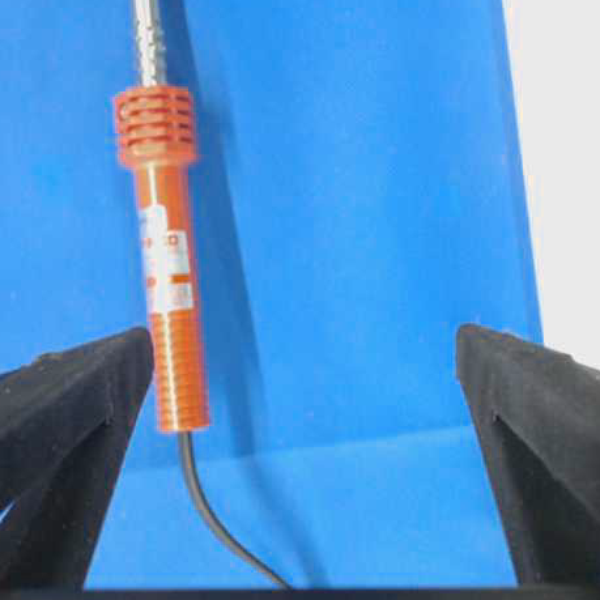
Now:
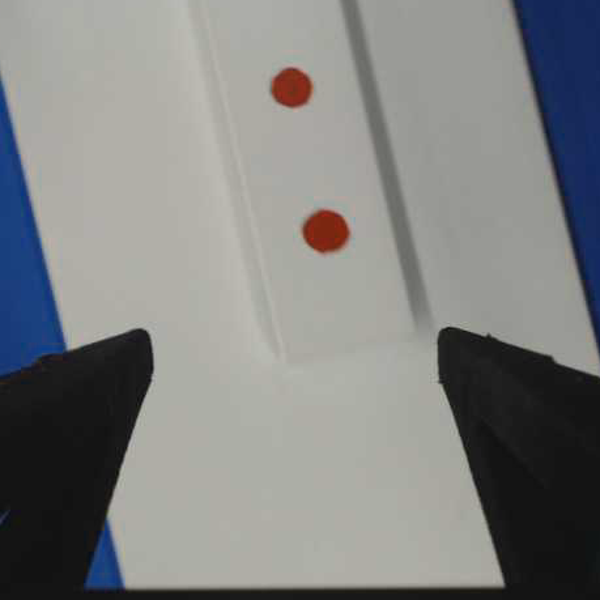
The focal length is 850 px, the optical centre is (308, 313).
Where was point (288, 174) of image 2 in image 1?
out of view
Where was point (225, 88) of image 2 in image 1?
out of view
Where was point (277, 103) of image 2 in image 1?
out of view
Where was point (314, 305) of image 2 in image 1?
out of view
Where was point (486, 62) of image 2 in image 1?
out of view
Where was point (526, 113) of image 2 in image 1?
out of view
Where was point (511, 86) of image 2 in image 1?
out of view
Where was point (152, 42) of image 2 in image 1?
out of view
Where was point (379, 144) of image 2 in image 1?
out of view
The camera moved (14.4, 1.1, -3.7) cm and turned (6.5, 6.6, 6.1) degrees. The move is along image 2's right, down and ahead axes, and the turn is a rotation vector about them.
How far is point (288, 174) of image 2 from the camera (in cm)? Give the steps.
In image 1: out of view, so can't triangulate
Depth ≈ 34.9 cm
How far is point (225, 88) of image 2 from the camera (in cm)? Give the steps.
In image 1: out of view, so can't triangulate
Depth ≈ 34.8 cm
